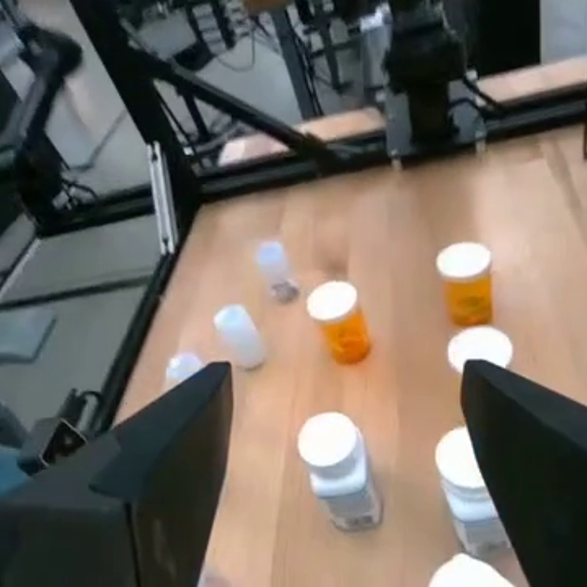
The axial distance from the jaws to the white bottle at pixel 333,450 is 17.8 centimeters.
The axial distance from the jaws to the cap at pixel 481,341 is 25.0 centimeters.
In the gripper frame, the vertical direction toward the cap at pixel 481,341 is down.
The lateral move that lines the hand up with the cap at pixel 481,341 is 11.4 centimeters right.
